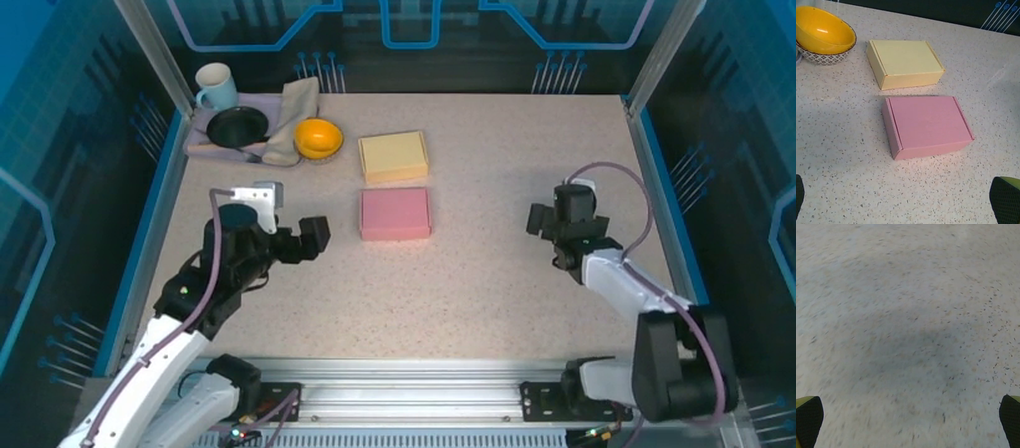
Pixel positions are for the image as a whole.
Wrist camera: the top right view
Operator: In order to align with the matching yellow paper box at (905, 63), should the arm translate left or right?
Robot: The matching yellow paper box at (905, 63)? right.
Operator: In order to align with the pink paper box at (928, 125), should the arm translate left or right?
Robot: The pink paper box at (928, 125)? right.
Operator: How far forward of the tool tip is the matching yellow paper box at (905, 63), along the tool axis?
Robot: Still 349 mm.
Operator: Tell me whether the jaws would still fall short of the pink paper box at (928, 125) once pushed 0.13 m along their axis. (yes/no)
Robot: Yes
